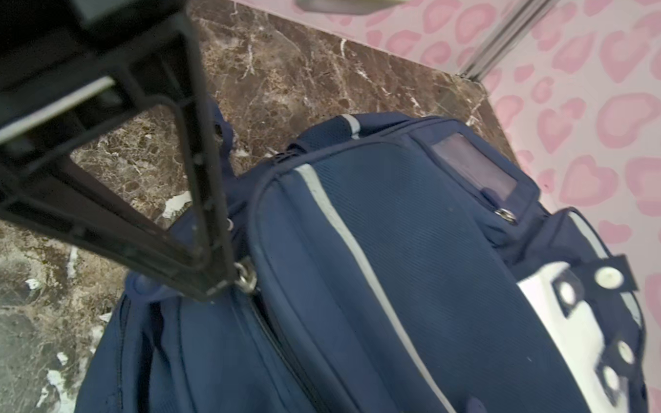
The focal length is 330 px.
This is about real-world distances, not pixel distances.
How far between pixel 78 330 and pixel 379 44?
1.999 ft

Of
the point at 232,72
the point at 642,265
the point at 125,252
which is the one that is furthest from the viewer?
the point at 642,265

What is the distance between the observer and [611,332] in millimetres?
249

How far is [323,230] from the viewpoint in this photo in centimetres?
15.2

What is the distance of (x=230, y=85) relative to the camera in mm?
361

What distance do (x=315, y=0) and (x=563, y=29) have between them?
0.64 m

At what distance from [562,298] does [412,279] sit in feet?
0.44

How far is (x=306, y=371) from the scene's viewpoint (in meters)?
0.12

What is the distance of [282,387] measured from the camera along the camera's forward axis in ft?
0.41

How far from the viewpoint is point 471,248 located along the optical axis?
0.21 m

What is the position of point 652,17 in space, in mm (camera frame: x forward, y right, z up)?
(477, 429, 236)

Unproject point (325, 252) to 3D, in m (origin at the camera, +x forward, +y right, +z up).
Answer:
(0.148, -0.003, -0.020)

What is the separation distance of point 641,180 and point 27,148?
0.62 metres

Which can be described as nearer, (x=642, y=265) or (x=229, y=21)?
(x=229, y=21)

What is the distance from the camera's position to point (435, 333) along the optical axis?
17.1 centimetres

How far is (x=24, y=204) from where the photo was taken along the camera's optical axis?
74 mm

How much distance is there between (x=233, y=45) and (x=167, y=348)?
35.2 centimetres

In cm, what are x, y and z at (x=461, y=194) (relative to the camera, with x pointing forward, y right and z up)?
(25.1, 9.6, 0.8)

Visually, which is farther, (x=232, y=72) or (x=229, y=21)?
(x=229, y=21)

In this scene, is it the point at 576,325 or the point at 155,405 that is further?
the point at 576,325

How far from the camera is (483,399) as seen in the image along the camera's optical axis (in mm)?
167

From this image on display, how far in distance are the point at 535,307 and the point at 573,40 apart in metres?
0.52

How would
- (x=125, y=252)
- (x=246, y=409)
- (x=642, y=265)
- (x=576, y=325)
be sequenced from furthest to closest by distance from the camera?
1. (x=642, y=265)
2. (x=576, y=325)
3. (x=246, y=409)
4. (x=125, y=252)
